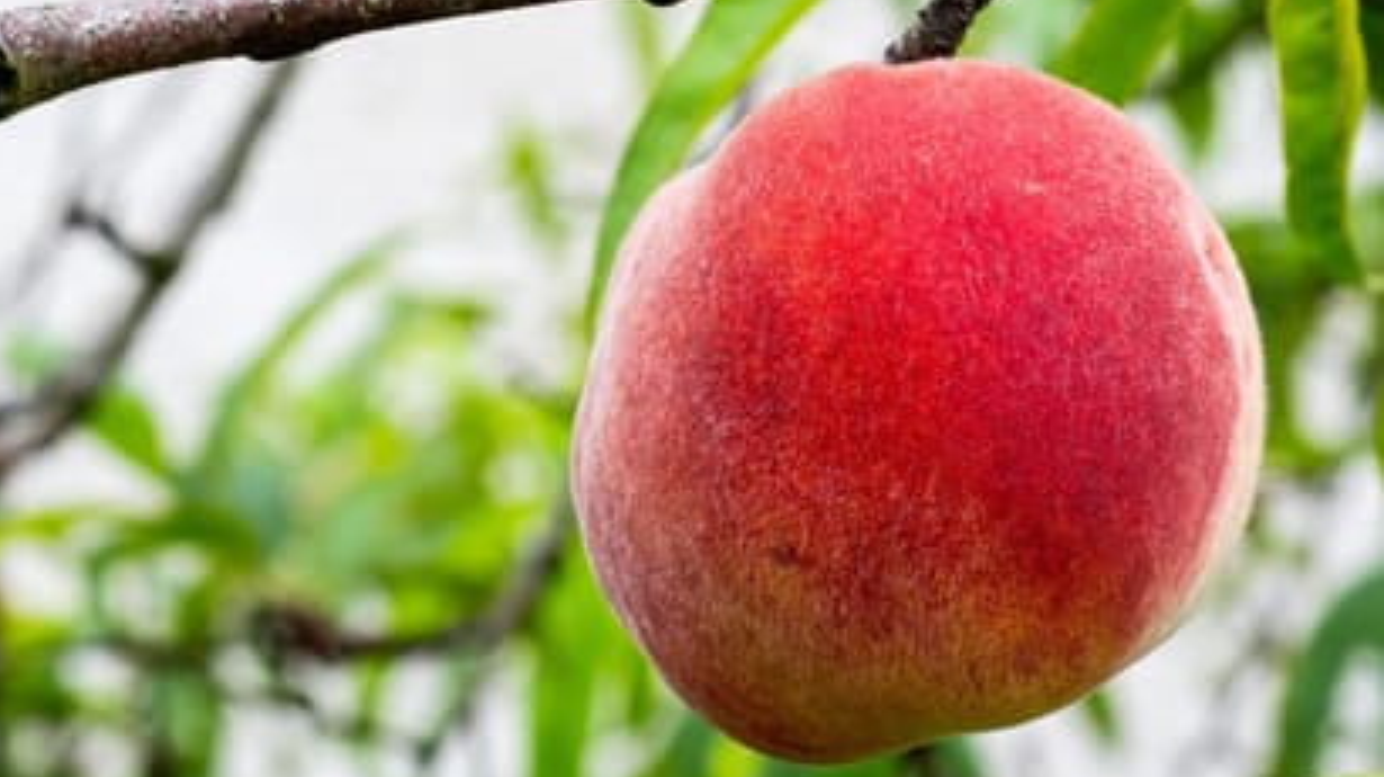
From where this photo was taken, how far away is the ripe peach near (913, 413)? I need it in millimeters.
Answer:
409 mm
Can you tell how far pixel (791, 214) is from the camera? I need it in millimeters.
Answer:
420 mm
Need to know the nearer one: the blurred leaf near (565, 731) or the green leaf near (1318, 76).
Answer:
the green leaf
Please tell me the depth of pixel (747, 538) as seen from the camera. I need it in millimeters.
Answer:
414 mm
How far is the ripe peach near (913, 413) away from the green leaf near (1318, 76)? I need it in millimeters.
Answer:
91 mm
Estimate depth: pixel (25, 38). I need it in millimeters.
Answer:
366 mm
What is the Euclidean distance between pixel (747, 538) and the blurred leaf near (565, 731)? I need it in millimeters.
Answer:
243 mm
